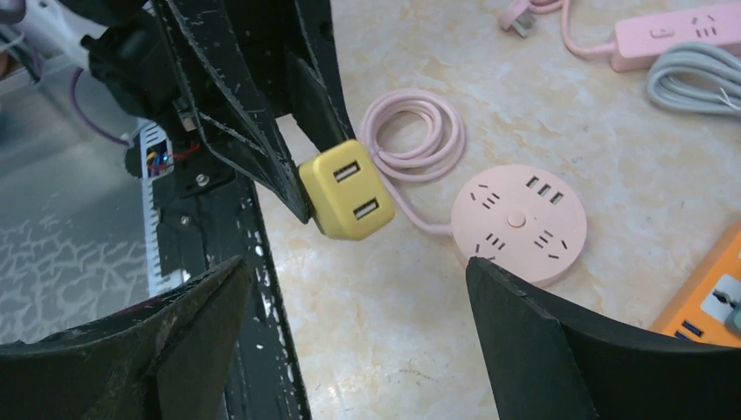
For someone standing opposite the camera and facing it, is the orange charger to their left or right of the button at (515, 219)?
left

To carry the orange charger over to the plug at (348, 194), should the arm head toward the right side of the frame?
no

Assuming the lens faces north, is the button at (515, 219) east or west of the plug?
east

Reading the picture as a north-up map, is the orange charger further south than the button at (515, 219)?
yes

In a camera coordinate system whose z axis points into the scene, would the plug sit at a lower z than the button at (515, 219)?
yes

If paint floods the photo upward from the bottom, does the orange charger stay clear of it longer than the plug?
no

